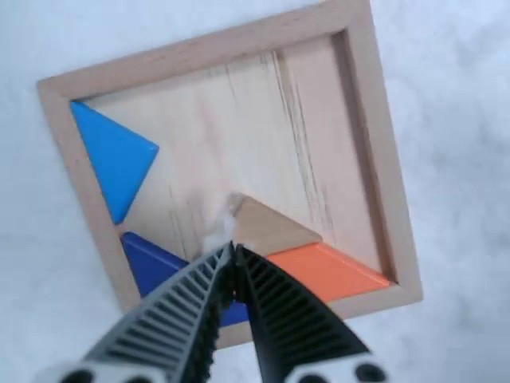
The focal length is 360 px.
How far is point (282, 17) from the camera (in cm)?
11.5
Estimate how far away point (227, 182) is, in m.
0.13
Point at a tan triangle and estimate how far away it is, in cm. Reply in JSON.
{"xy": [266, 231], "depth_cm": 13.6}
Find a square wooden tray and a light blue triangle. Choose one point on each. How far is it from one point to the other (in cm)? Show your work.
Square wooden tray: pixel (266, 109), depth: about 12.5 cm
Light blue triangle: pixel (121, 155), depth: about 12.7 cm
Gap across the image: about 5.3 cm
Depth gap = 12.7 - 12.5 = 0.2 cm
Straight-line distance = sqrt(gap across the image^2 + depth gap^2) = sqrt(5.3^2 + 0.2^2) = 5.3 cm
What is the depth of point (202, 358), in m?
0.09
